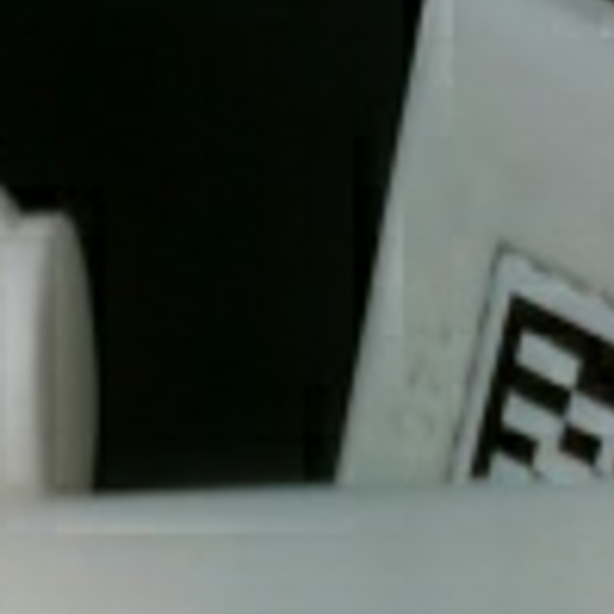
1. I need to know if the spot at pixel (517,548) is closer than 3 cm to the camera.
no
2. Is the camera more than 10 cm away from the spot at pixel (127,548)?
no
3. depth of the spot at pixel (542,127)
~11.2 cm
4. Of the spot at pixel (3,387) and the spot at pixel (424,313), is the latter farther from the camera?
yes
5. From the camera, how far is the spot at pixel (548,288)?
~11.5 cm
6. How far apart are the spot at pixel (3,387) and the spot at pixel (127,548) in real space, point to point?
~1.9 cm
